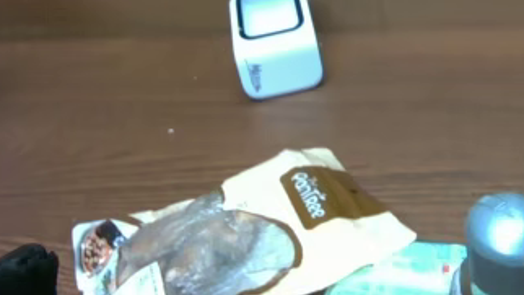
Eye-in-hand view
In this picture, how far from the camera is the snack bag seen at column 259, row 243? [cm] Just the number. 37.5
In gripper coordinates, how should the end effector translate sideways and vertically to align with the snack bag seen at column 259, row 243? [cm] left: 5.5 and down: 19.0
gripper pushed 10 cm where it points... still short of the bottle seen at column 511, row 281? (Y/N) N.
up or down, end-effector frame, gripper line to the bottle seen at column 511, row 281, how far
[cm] down: 6.1
